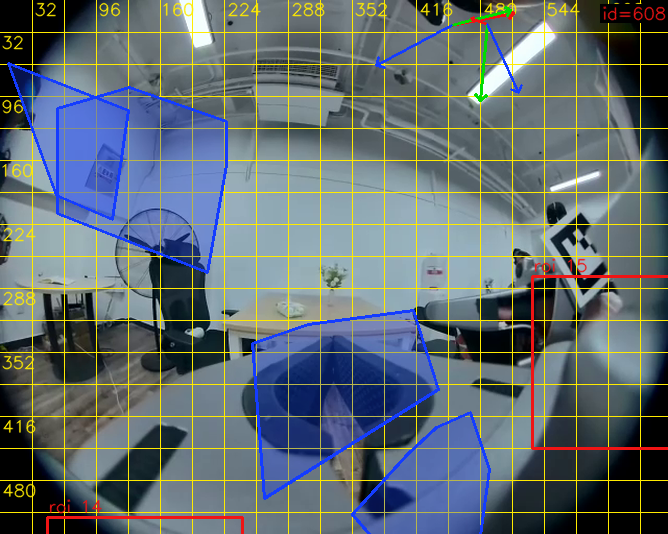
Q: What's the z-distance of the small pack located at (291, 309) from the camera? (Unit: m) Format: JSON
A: {"estimate_m": 0.84}
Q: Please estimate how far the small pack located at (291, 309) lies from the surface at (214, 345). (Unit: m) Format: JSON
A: {"estimate_m": 0.70}
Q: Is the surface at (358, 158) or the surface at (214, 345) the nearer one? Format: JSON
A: {"estimate": "surface at (214, 345)"}
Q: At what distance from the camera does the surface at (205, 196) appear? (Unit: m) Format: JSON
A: {"estimate_m": 1.50}
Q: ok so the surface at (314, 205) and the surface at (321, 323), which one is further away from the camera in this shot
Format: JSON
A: {"estimate": "surface at (314, 205)"}
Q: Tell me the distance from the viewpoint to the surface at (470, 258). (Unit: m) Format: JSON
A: {"estimate_m": 2.19}
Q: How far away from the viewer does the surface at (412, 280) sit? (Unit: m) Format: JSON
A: {"estimate_m": 1.92}
